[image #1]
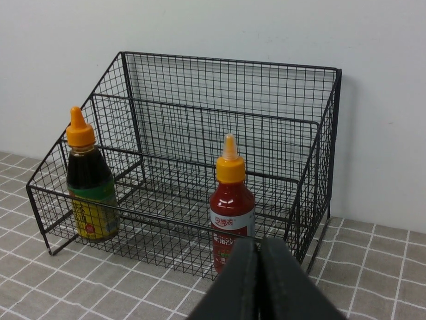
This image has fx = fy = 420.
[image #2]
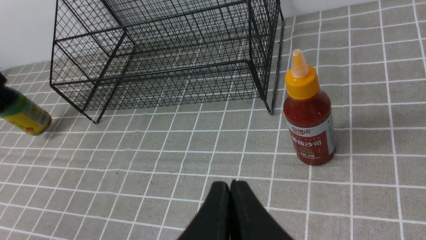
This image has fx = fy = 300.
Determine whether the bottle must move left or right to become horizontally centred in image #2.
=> left
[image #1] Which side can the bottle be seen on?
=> left
